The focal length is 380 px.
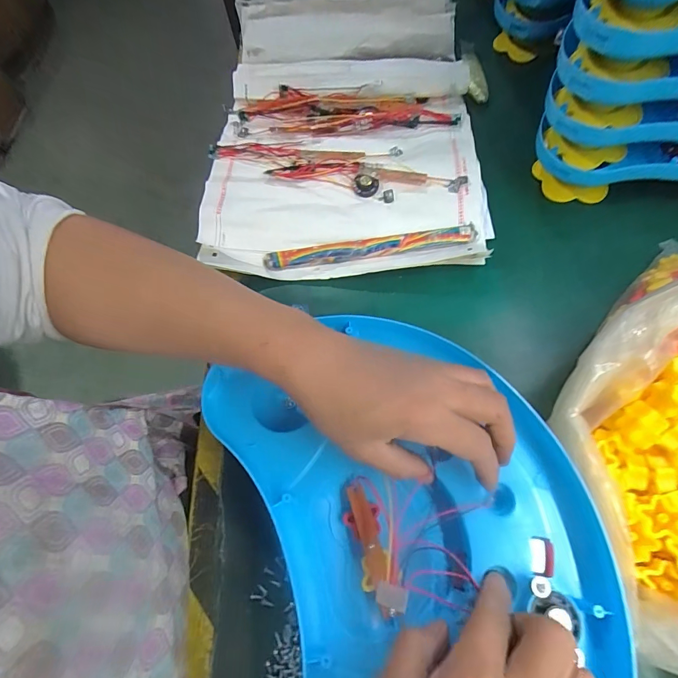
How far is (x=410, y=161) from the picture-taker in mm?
407

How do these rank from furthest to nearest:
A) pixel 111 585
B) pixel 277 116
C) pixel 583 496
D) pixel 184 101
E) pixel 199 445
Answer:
1. pixel 184 101
2. pixel 277 116
3. pixel 199 445
4. pixel 583 496
5. pixel 111 585

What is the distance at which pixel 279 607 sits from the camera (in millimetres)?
269

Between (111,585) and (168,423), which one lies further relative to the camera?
(168,423)

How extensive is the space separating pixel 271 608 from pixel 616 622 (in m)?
0.22

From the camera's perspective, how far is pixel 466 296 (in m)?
0.36

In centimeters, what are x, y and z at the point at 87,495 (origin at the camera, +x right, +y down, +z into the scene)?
(-12.3, 7.7, 19.0)

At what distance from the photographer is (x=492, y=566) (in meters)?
0.24

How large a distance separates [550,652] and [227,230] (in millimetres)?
393

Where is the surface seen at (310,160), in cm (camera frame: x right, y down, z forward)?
(-3.0, -19.2, 40.6)

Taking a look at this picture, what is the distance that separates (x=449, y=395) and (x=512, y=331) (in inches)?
6.75

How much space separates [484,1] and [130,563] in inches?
30.38

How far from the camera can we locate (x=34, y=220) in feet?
0.79

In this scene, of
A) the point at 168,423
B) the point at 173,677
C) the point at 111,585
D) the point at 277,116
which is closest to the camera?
the point at 111,585

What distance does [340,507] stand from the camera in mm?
270

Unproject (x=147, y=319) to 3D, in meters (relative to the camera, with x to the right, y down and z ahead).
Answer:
(-0.132, -0.014, 0.265)

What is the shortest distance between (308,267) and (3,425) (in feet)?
0.86

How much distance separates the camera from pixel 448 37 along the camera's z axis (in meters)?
0.45

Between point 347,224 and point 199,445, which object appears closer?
point 199,445

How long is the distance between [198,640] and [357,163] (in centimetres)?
43.6

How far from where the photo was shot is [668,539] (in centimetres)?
23.4

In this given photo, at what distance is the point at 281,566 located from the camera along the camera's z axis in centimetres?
27.6
